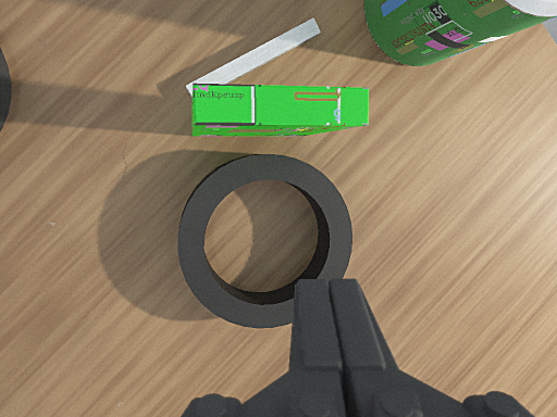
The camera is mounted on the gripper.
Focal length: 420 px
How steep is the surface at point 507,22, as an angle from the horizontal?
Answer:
~90°
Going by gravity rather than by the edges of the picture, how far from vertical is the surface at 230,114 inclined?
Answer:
~90°
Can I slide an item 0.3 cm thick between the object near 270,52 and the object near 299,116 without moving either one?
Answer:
yes
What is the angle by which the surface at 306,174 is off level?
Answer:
~0°
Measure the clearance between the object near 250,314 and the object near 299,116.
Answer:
~1.1 cm
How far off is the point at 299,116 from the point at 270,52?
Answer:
~10.3 cm
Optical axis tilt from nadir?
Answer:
~14°
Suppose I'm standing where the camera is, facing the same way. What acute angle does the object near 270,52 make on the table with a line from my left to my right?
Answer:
~29°
